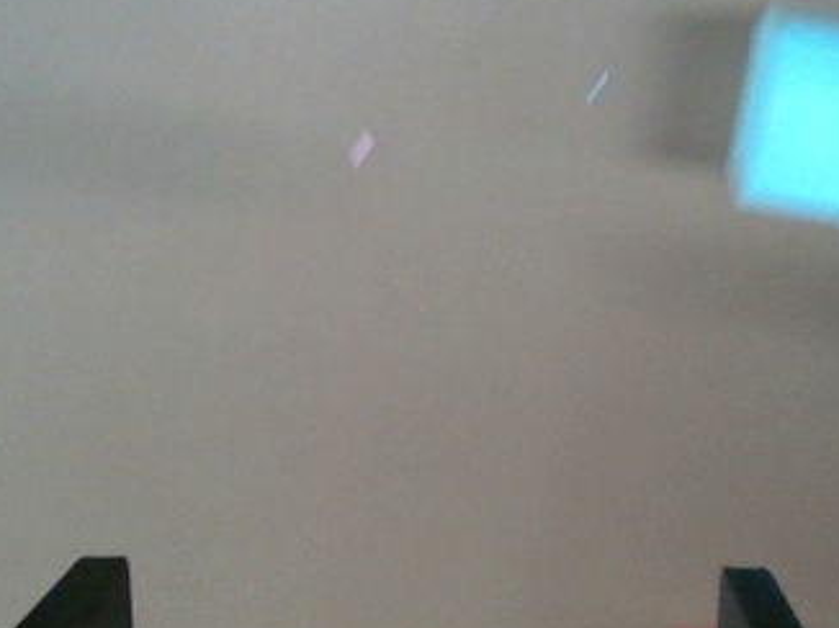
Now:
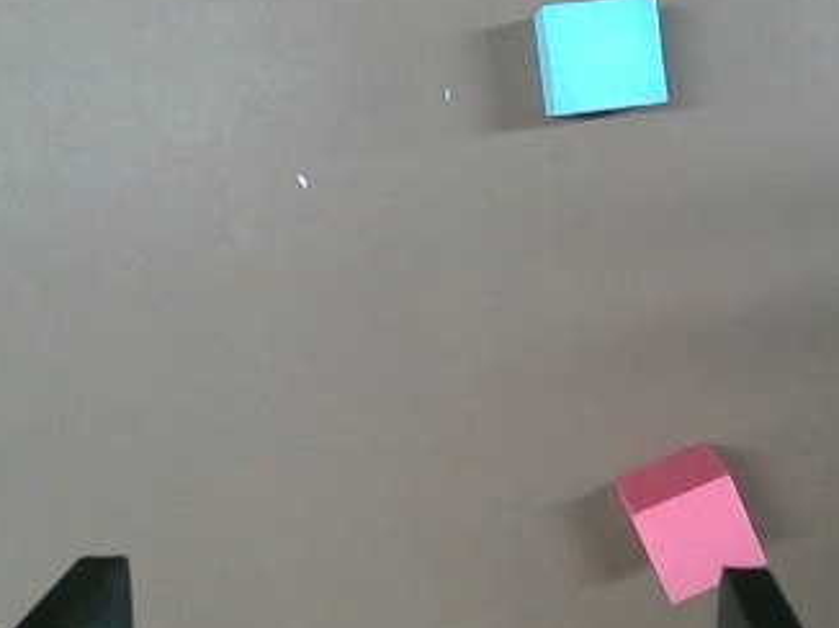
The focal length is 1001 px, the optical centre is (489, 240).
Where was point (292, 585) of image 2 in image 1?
[237, 615]
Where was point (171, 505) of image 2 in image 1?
[114, 484]
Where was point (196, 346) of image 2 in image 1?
[179, 314]
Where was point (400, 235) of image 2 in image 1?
[475, 258]
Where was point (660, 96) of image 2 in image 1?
out of view
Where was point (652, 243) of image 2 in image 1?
[823, 372]
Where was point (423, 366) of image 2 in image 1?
[461, 429]
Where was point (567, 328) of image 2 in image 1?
[666, 442]
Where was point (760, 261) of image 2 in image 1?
out of view
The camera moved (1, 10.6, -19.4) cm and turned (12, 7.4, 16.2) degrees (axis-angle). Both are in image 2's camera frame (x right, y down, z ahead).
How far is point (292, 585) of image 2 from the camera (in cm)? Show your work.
In image 1: (237, 615)
Lens distortion: small
Without the rotation = (237, 615) rotated by (-12, -7.4, -16.2) degrees = (224, 985)
Shift in y = 985 - 585 = 400 px
Pixels from centre = 985 - 240 = 745 px
Depth = (focal length * move down - pixels from centre * move ahead) / shift = (1001 * 10.6 - 745 * (-19.4)) / 400 = (10610.6 - (-14453)) / 400 = 25063.6 / 400 = 62.7 cm
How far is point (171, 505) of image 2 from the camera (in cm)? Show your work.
In image 1: (114, 484)
Lens distortion: small
Without the rotation = (114, 484) rotated by (-12, -7.4, -16.2) degrees = (46, 875)
Shift in y = 875 - 505 = 370 px
Pixels from centre = 875 - 240 = 635 px
Depth = (focal length * move down - pixels from centre * move ahead) / shift = (1001 * 10.6 - 635 * (-19.4)) / 370 = (10610.6 - (-12319)) / 370 = 22929.6 / 370 = 62.0 cm
